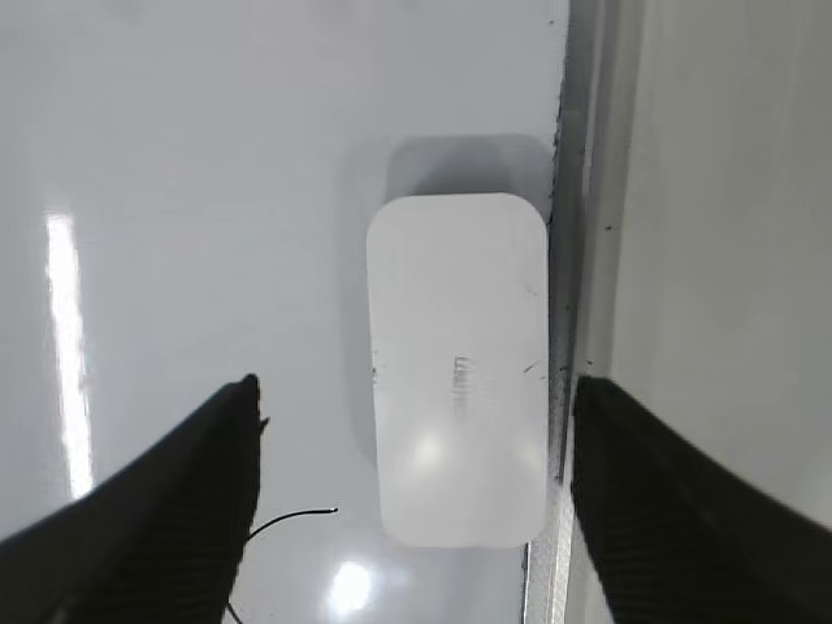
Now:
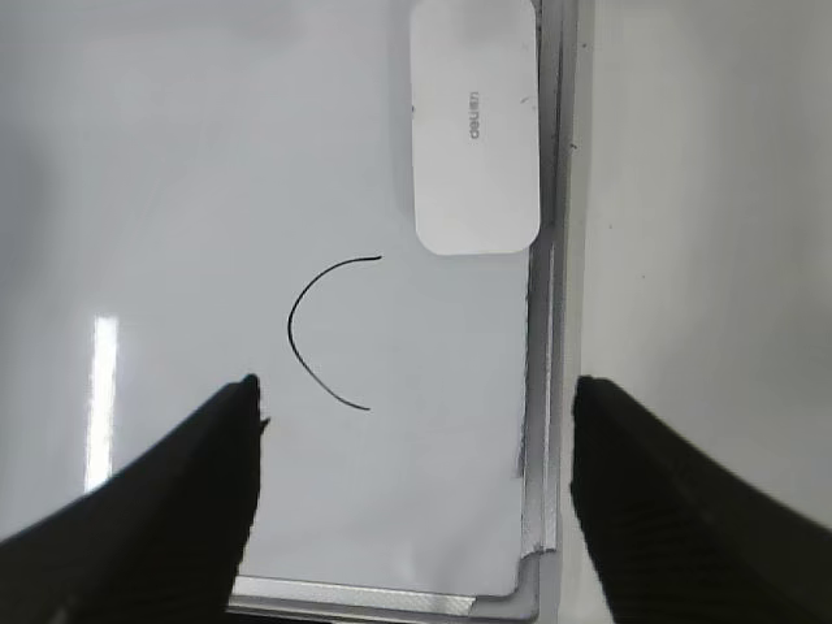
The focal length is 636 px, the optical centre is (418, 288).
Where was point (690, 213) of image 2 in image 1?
[740, 455]
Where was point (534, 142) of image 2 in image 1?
[545, 424]
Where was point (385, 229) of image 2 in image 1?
[343, 474]
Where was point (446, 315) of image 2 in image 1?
[426, 575]
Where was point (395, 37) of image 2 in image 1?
[343, 222]
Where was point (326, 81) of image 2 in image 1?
[249, 282]
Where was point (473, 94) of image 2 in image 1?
[459, 360]
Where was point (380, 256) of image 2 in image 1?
[336, 509]
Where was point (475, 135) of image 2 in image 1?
[461, 415]
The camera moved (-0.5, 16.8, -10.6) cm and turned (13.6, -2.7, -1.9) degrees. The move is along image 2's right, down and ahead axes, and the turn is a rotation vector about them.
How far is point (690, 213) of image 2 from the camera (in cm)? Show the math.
Same point in image 1: (740, 455)
Lens distortion: small
With the camera's turn undone = (740, 455) rotated by (-13.6, 2.7, 1.9) degrees = (805, 651)
Disparity in y = 651 - 213 = 438 px
Pixels from centre = 651 - 288 = 363 px
Depth = (focal length × move down - pixels from centre × move ahead) / disparity = (636 × 16.8 - 363 × (-10.6)) / 438 = (10684.8 - (-3847.8)) / 438 = 14532.6 / 438 = 33.2 cm
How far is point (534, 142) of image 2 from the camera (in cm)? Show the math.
Same point in image 1: (545, 424)
Lens distortion: small
With the camera's turn undone = (545, 424) rotated by (-13.6, 2.7, 1.9) degrees = (581, 602)
Disparity in y = 602 - 142 = 460 px
Pixels from centre = 602 - 288 = 314 px
Depth = (focal length × move down - pixels from centre × move ahead) / disparity = (636 × 16.8 - 314 × (-10.6)) / 460 = (10684.8 - (-3328.4)) / 460 = 14013.2 / 460 = 30.5 cm
